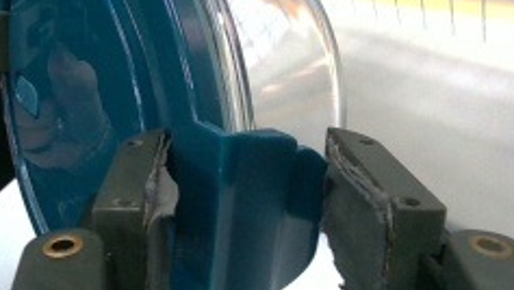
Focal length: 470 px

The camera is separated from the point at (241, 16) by 129 mm.
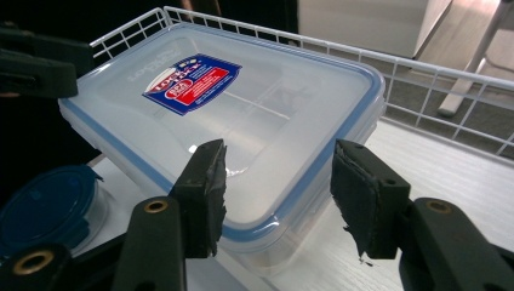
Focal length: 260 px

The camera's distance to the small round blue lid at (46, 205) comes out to 390 mm.
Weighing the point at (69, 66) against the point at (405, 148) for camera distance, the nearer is the point at (69, 66).
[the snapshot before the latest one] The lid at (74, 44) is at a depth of 146 mm.
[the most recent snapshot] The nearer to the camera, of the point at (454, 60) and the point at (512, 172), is the point at (512, 172).
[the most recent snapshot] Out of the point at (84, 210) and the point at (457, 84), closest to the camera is the point at (84, 210).
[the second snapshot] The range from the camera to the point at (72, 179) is 415 mm.
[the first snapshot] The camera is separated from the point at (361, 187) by 86 mm.
